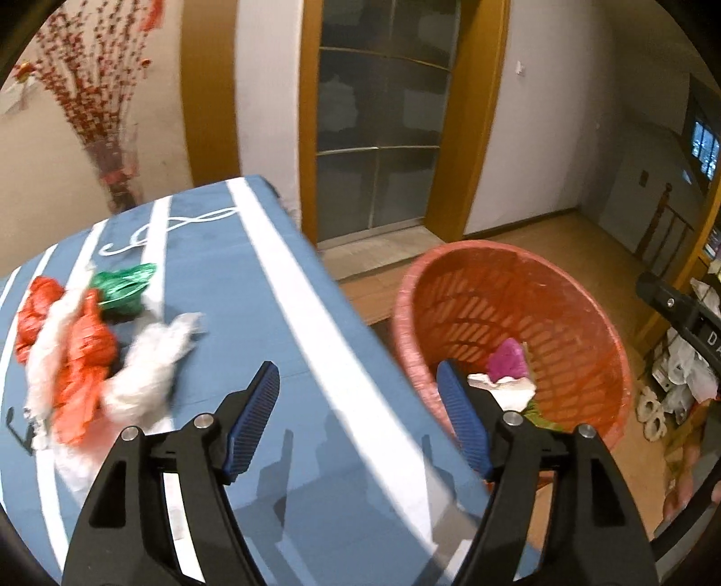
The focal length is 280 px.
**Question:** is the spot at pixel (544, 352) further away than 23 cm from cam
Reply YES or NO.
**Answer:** YES

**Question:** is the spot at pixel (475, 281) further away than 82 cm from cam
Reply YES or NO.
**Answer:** NO

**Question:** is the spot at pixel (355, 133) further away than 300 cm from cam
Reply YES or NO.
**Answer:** NO

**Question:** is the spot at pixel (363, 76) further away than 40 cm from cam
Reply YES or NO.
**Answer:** YES

